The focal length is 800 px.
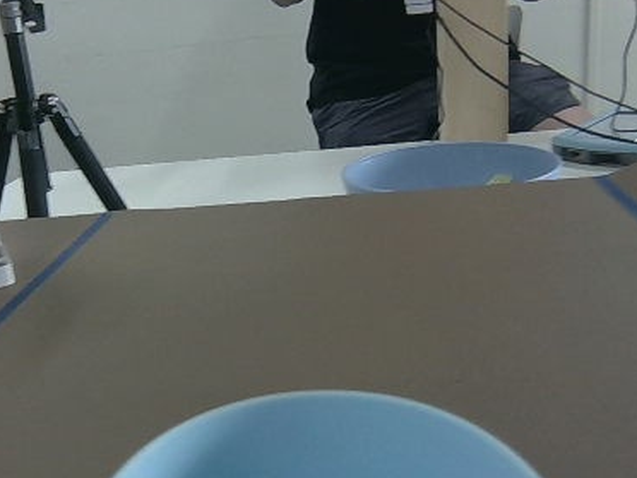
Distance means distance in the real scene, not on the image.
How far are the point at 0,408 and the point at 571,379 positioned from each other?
25.5 cm

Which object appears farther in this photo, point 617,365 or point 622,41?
point 622,41

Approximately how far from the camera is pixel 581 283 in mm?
446

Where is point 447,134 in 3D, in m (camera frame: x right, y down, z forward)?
(0.197, -0.160, 1.234)

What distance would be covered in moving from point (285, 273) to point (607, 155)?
0.714 meters

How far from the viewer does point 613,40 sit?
242.0 centimetres

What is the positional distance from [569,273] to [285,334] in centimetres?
16.8

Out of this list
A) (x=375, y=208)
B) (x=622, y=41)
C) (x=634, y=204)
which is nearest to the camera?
(x=634, y=204)

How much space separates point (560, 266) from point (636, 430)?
175 millimetres

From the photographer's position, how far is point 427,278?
0.473m

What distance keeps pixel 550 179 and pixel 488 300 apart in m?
0.289

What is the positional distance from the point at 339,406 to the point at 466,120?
1076 millimetres

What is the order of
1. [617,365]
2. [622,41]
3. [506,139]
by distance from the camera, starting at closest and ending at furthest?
[617,365] → [506,139] → [622,41]

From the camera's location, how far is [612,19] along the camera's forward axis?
240.2 centimetres

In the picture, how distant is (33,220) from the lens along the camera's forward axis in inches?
26.25

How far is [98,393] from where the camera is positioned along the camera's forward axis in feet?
1.205

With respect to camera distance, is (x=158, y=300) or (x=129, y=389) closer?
(x=129, y=389)

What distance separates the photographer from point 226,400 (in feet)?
1.161

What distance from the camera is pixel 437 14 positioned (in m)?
1.182

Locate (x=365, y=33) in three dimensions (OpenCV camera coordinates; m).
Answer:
(0.092, -0.405, 1.578)

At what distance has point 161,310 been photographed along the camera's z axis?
456mm

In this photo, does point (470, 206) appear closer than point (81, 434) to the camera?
No

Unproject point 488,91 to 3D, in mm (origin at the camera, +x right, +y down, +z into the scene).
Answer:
(250, -217, 1194)
